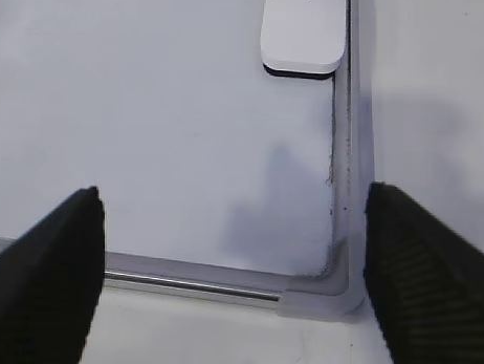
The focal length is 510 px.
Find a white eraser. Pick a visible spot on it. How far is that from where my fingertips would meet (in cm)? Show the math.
Where the fingertips would meet: at (233, 218), depth ≈ 12.1 cm
White eraser: at (306, 3), depth ≈ 40.0 cm
Ahead = object depth − fingertip depth = 40.0 − 12.1 = 27.9 cm
Right of the fingertips ≈ 5.4 cm
Down from the fingertips ≈ -10.8 cm
Straight-line distance = √(ahead² + right² + down²) = √(27.9² + 5.4² + (-10.8)²) = 30.4 cm
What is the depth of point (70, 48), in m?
0.408
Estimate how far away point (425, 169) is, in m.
0.349
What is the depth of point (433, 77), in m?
0.394
